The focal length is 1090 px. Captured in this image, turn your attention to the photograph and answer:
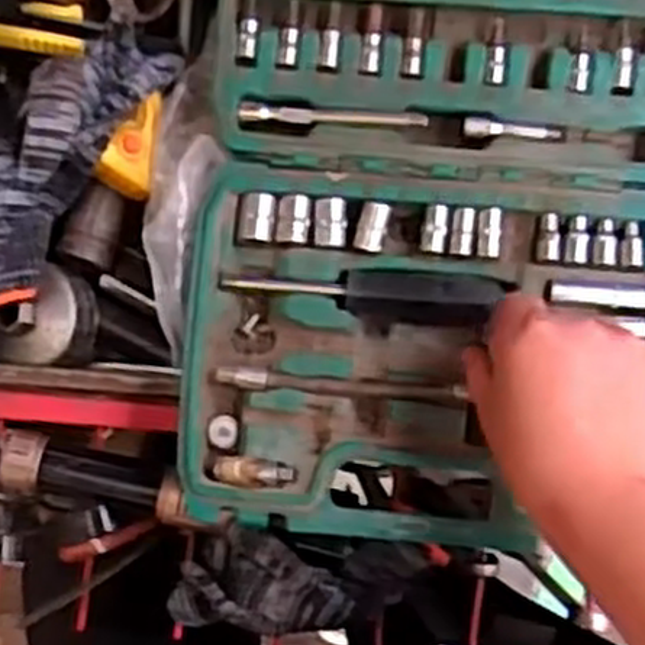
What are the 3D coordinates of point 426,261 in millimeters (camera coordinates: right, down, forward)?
(54, -30, 591)

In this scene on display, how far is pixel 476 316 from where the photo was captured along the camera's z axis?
1.897 ft

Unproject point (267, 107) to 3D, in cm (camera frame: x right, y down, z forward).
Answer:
(-3.0, -11.1, 59.5)

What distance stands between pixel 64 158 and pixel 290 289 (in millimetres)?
138

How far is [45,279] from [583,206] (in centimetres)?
29.8

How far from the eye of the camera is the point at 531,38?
0.61 metres

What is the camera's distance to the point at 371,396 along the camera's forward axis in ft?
1.89

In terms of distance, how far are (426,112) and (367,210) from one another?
0.06 metres

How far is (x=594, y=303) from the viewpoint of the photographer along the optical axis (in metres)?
0.59

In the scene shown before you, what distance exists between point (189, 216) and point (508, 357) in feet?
0.64

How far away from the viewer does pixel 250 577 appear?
2.004 feet

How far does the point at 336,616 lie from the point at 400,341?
6.10 inches

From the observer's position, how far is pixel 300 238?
590mm

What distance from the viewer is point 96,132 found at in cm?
58.5

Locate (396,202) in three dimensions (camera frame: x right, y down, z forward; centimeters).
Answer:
(3.7, -6.0, 58.6)

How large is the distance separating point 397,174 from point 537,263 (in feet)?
0.28

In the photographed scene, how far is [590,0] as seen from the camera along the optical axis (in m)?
0.61

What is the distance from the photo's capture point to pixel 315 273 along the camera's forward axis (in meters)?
0.59
